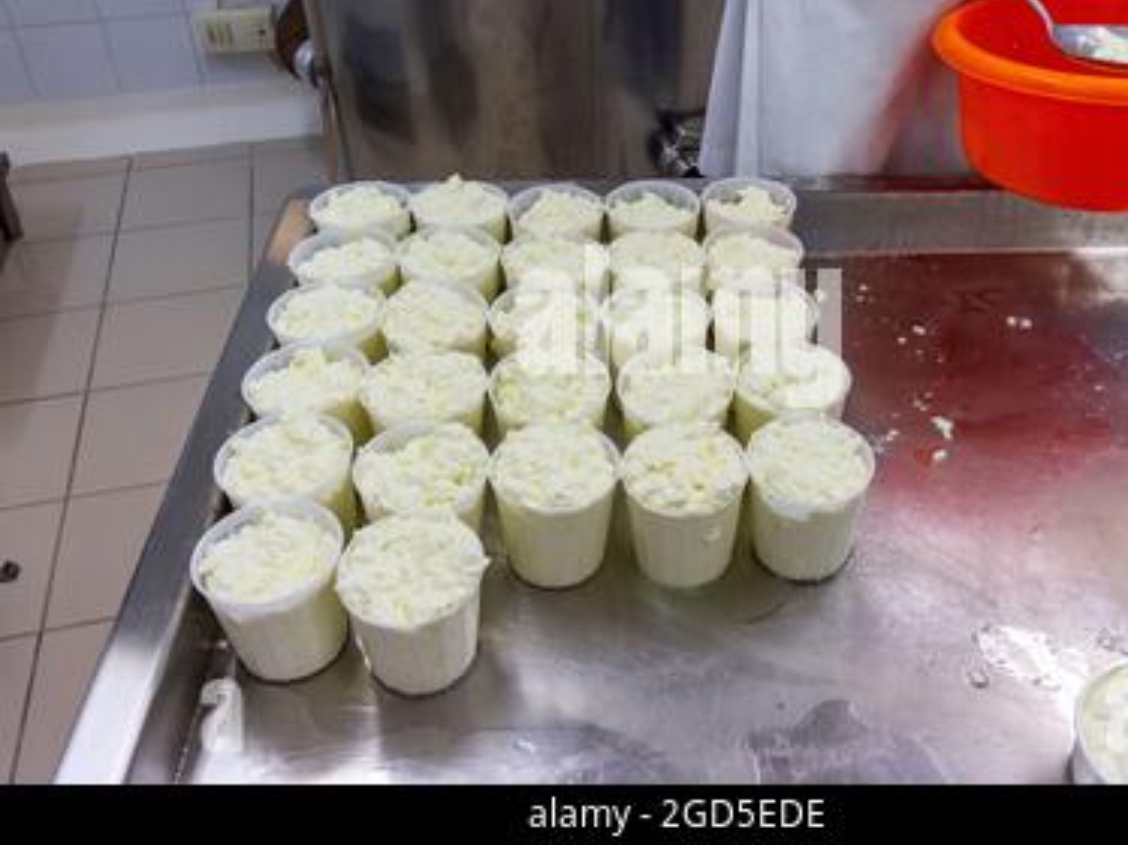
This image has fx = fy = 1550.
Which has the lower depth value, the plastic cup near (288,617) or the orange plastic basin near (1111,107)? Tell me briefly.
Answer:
The plastic cup is nearer the lens.
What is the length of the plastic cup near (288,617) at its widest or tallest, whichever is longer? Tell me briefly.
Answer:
It's about 14 cm long.
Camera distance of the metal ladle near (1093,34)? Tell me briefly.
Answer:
I'd say 153 cm.
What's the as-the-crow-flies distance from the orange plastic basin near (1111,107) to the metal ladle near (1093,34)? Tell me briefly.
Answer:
Just about 19 cm.
